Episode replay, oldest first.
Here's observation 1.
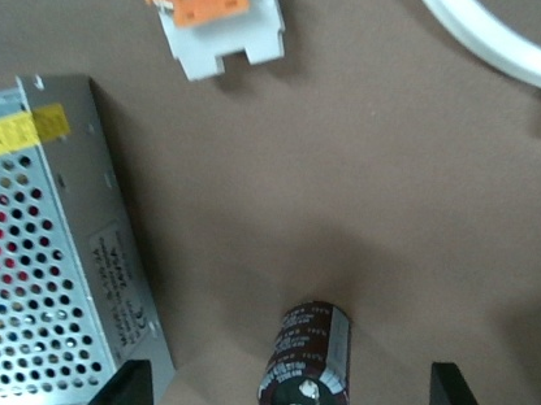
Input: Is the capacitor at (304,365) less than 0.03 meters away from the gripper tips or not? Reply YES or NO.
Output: YES.
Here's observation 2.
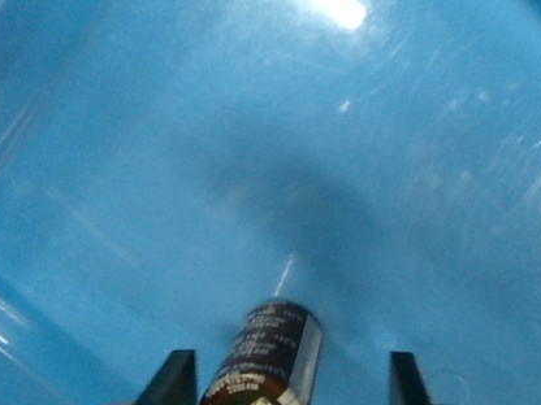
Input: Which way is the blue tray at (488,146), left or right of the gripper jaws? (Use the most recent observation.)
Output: Confirmed: right.
